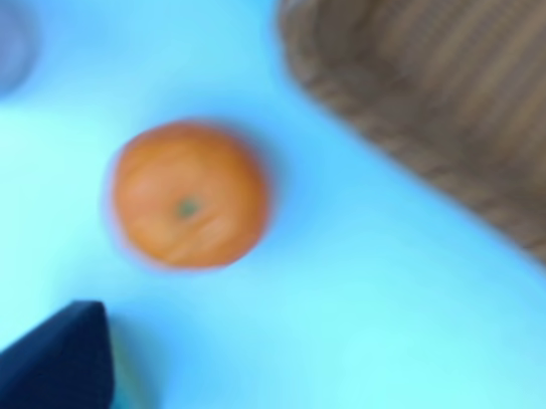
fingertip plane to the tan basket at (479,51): 19.9 cm
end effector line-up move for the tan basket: 7.4 cm to the right and 1.5 cm up
